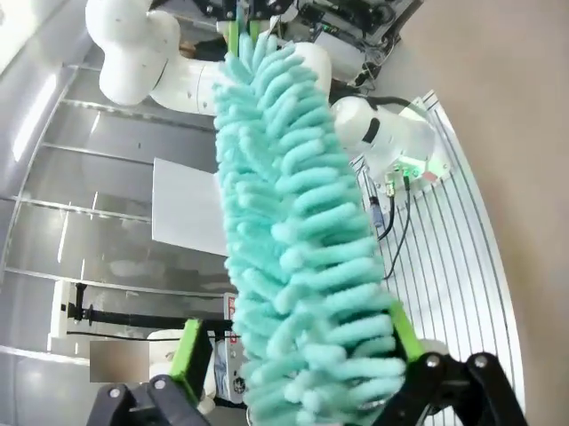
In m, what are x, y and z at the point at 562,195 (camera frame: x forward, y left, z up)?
(0.312, -0.372, 0.032)

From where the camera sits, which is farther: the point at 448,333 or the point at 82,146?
the point at 82,146

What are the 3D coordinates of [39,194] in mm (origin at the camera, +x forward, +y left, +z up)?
(2239, 2174, 219)

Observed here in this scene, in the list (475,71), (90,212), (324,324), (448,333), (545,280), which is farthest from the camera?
(90,212)

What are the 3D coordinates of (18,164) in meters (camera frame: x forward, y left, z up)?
(2.143, 2.417, 0.498)

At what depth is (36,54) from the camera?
2071 mm

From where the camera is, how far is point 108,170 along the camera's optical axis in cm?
273.4

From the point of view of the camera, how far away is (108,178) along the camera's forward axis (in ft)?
8.858

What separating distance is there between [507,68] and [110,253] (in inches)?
110.69

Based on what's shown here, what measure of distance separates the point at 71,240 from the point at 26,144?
108.8 centimetres

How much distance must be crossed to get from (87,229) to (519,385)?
2.934 meters

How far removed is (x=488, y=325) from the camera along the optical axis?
0.513m

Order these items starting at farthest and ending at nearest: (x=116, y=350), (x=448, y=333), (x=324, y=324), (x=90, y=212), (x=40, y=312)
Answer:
1. (x=90, y=212)
2. (x=40, y=312)
3. (x=116, y=350)
4. (x=448, y=333)
5. (x=324, y=324)

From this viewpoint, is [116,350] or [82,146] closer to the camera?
[116,350]

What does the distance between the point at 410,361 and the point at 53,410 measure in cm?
266.5

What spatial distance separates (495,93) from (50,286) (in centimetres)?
283.2

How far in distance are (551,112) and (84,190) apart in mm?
3121

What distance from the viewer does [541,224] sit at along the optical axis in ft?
1.112

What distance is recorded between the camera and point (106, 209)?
101.35 inches

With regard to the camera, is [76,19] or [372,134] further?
[76,19]

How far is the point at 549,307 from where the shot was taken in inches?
12.12

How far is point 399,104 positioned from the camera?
774 mm

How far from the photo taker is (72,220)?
7.724 feet
